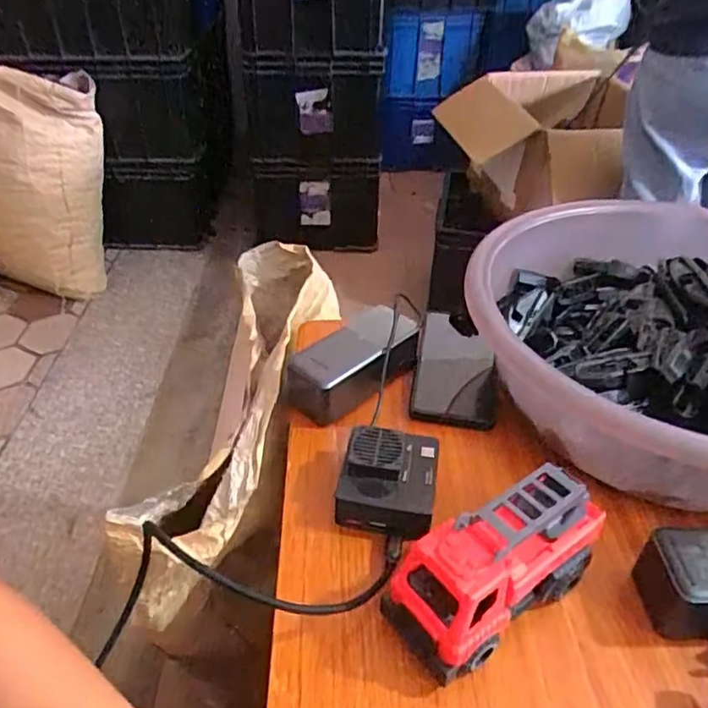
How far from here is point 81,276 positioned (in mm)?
1990

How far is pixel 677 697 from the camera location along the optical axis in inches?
14.44

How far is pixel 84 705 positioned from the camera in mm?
306

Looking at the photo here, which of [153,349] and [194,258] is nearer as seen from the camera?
[153,349]

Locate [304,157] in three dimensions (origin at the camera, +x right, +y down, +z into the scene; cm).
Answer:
(-17.6, -70.1, 216.3)

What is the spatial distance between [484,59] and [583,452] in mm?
2256

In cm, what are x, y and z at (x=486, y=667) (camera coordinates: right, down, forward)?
(8.1, 19.1, 37.1)

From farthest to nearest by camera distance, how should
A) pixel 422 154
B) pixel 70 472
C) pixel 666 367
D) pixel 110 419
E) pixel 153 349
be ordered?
pixel 422 154, pixel 153 349, pixel 110 419, pixel 70 472, pixel 666 367

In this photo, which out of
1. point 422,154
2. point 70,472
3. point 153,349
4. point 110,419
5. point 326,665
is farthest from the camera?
point 422,154

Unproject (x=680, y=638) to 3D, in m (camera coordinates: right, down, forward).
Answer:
(0.211, 0.184, 0.397)

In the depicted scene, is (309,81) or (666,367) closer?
(666,367)

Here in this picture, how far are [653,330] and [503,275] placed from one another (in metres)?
0.146

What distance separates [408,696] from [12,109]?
1.975 m

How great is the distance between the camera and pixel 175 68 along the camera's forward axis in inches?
80.91

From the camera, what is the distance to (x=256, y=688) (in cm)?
66.1

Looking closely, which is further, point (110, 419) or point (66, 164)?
point (66, 164)

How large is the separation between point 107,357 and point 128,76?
3.397 ft

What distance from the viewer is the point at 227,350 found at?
1.692 meters

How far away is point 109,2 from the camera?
77.19 inches

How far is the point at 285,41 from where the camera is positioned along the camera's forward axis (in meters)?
1.927

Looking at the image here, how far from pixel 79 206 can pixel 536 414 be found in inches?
74.39

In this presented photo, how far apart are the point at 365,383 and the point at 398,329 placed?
0.067 metres

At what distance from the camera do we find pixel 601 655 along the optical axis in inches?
15.04
